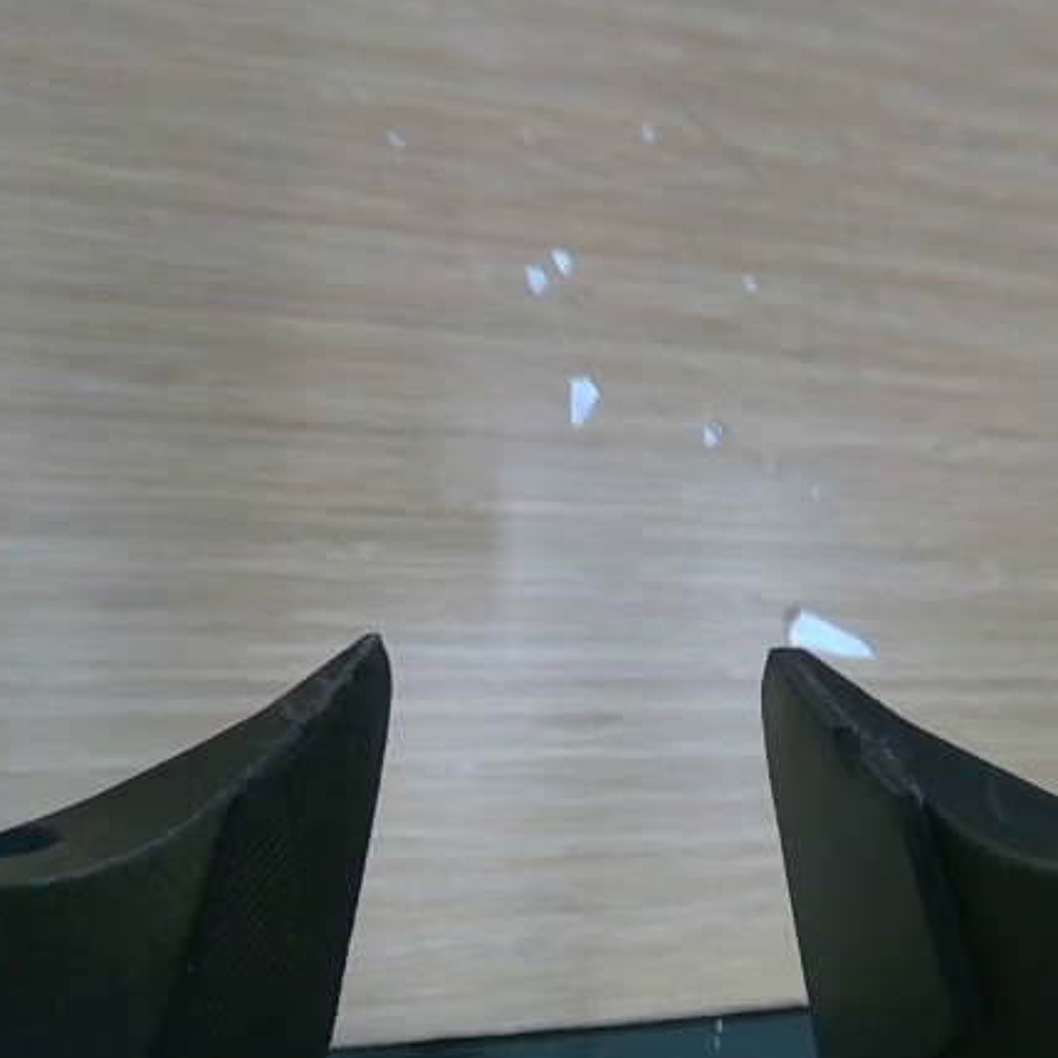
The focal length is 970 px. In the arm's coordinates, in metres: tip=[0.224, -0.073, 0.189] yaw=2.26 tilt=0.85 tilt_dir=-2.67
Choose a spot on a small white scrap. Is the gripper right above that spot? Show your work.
Small white scrap: at (584, 394)
Where the gripper would land: (458, 574)
Gap right in the image ≈ 0.041 m
Gap up in the image ≈ 0.059 m
Image right, in the arm's axes = (cos(yaw), sin(yaw)) = (cos(2.26), sin(2.26)) = (-0.636, 0.772)
Image up, in the arm's axes = (-sin(yaw), cos(yaw)) = (-0.772, -0.636)
Move = gap right × image right + gap up × image up = 0.041 × (-0.636, 0.772) + 0.059 × (-0.772, -0.636) = (-0.072, -0.006) m
New position = tip + move = (0.224, -0.073) + (-0.072, -0.006) = (0.152, -0.079) m
Distance to move = √((-0.072)² + (-0.006)²) = 0.072 m
Lined up (within 0.02 m)? 0.072 ≥ 0.02, so no
